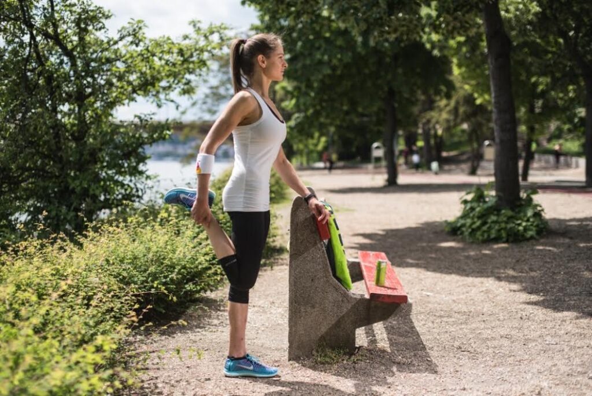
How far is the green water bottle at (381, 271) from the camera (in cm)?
523.8
